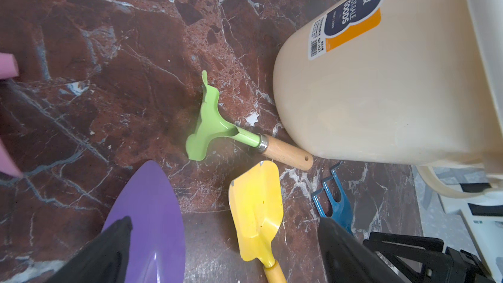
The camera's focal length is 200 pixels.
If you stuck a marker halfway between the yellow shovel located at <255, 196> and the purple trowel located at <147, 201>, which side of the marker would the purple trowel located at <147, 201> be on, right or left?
left

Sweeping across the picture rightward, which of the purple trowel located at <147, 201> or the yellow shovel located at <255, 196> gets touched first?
the purple trowel

